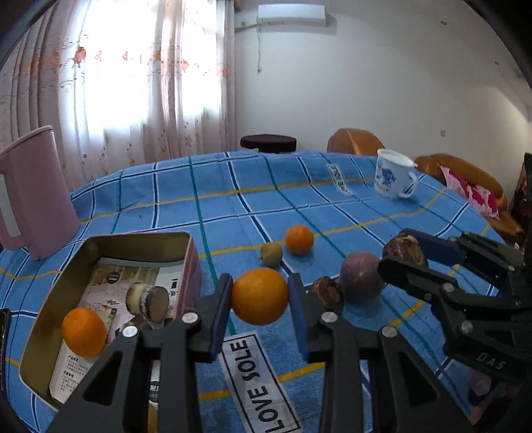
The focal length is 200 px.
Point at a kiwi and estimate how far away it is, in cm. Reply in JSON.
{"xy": [271, 255], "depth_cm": 21.8}
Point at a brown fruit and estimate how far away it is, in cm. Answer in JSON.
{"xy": [328, 293], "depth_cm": 16.4}
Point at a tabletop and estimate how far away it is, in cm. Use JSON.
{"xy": [233, 207], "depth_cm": 34.0}
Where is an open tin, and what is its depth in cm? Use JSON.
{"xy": [191, 256], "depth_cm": 18.0}
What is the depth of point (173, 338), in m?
0.063
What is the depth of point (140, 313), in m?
0.130
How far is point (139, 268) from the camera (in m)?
0.210
